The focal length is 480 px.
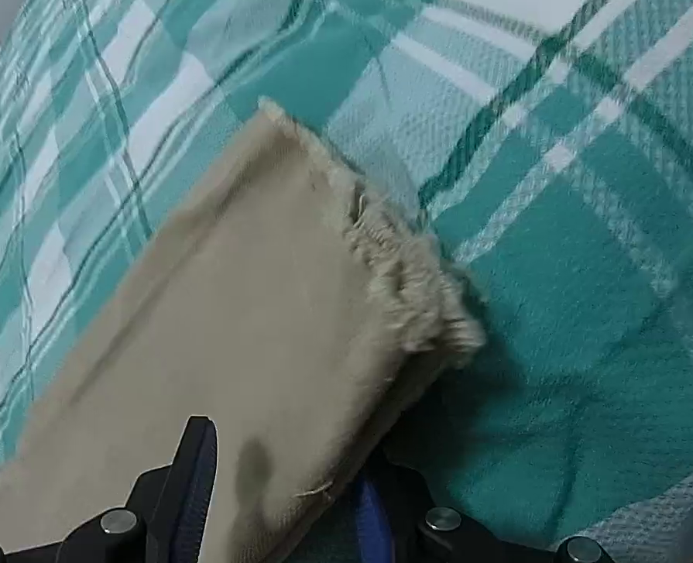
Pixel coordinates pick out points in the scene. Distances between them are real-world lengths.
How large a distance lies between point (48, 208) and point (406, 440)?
37.9 cm

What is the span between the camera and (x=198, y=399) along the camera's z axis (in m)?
0.157

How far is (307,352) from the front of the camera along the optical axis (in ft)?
0.422

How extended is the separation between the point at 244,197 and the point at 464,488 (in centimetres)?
12.5

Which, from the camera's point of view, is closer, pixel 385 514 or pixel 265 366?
pixel 385 514

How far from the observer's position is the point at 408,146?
0.446ft

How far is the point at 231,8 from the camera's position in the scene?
0.247m

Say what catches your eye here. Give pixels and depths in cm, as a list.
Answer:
- pants (236, 334): 15.4 cm

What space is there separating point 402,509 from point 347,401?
33 millimetres

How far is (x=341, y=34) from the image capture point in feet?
0.594

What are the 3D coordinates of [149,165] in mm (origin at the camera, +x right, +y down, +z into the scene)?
(-112, -69, 254)

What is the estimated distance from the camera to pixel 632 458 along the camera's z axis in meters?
0.082

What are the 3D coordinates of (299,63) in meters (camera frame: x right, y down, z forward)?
(-0.018, -0.096, 0.193)

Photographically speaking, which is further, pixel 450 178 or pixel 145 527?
pixel 450 178

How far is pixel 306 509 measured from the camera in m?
0.112

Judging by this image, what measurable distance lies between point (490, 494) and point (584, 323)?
4.3 cm

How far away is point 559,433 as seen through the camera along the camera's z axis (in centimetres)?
9.2

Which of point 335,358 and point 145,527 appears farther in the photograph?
point 335,358
